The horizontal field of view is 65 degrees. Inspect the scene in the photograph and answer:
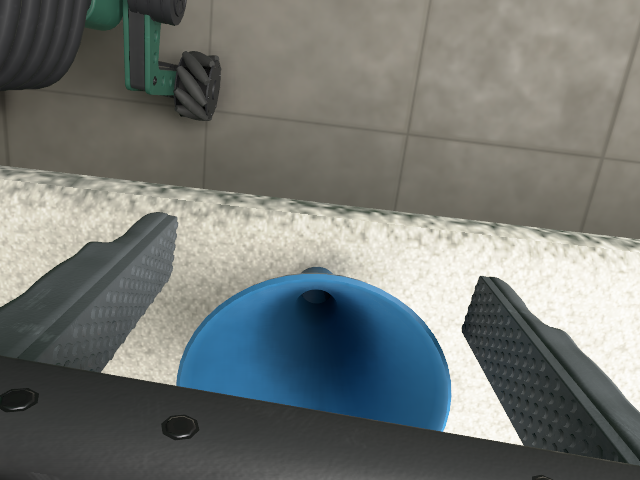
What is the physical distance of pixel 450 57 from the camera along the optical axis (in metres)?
0.957

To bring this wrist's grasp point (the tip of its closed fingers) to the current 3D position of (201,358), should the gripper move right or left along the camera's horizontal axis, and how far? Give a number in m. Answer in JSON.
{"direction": "left", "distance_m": 0.046}

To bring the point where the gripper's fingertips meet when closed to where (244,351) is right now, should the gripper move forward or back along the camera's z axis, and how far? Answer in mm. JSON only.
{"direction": "forward", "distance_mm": 31}

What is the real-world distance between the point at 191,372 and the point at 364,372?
0.266ft

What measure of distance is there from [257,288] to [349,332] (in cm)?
8.8

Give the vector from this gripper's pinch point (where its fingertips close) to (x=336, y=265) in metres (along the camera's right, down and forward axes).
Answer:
(0.007, 0.001, 0.092)

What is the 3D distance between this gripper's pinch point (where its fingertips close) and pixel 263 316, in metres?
0.050

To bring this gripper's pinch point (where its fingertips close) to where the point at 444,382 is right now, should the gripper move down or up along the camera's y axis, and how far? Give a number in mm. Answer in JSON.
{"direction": "down", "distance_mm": 38}

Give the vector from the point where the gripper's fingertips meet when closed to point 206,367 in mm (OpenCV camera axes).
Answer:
(-45, 36, 7)

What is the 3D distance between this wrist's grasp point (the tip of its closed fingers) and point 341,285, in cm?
0.9

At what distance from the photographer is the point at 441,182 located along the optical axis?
103.3 cm

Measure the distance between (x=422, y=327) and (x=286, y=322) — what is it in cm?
9.2

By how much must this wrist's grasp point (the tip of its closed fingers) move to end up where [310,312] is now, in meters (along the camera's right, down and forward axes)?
(-0.007, 0.026, 0.086)

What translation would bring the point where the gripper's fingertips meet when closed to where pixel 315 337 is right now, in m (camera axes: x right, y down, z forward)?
(-0.004, 0.036, 0.068)

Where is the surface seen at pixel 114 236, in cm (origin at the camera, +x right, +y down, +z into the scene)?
(-11.2, -0.2, 27.2)

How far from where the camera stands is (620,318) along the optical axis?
0.287m

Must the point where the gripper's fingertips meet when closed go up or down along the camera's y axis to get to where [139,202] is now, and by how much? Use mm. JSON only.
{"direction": "up", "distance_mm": 34}

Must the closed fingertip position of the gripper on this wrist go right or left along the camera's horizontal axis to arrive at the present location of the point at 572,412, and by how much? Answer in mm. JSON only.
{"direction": "right", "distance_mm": 56}

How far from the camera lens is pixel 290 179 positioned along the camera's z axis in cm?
103.2

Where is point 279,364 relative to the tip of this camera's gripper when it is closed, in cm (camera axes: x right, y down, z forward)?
(-2.1, 4.5, 5.0)
